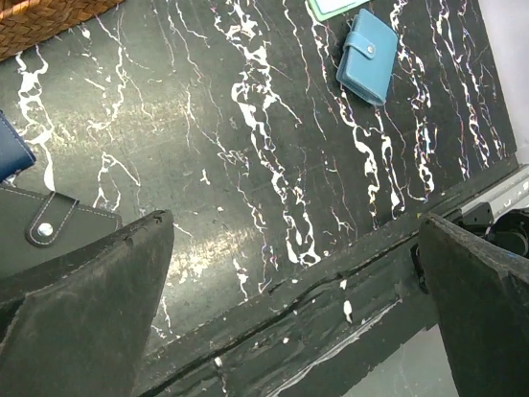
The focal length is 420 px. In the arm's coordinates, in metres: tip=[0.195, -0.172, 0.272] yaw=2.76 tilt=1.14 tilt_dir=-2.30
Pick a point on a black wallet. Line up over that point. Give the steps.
Black wallet: at (22, 226)
Going straight down, the gripper lands at: (121, 226)
Error right in the picture ~ -0.072 m
Error up in the picture ~ -0.002 m
Picture right, in the arm's axes = (cos(yaw), sin(yaw)) = (cos(2.76), sin(2.76)) = (-0.928, 0.372)
Picture up, in the arm's axes = (-sin(yaw), cos(yaw)) = (-0.372, -0.928)
Move = error right * picture right + error up * picture up = -0.072 * (-0.928, 0.372) + (-0.002) * (-0.372, -0.928) = (0.068, -0.025) m
New position = tip + move = (0.195, -0.172) + (0.068, -0.025) = (0.263, -0.197) m
Distance to move = sqrt(0.068**2 + (-0.025)**2) = 0.072 m
Lined up already (within 0.02 m)? 0.072 >= 0.02, so no
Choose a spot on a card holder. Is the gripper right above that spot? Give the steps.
Card holder: at (369, 49)
Going straight down, the gripper lands at: (121, 226)
Error right in the picture ~ 0.276 m
Error up in the picture ~ 0.224 m
Picture right, in the arm's axes = (cos(yaw), sin(yaw)) = (cos(2.76), sin(2.76)) = (-0.928, 0.372)
Picture up, in the arm's axes = (-sin(yaw), cos(yaw)) = (-0.372, -0.928)
Move = error right * picture right + error up * picture up = 0.276 * (-0.928, 0.372) + 0.224 * (-0.372, -0.928) = (-0.339, -0.105) m
New position = tip + move = (0.195, -0.172) + (-0.339, -0.105) = (-0.144, -0.277) m
Distance to move = sqrt((-0.339)**2 + (-0.105)**2) = 0.355 m
Lined up (within 0.02 m)? 0.355 >= 0.02, so no
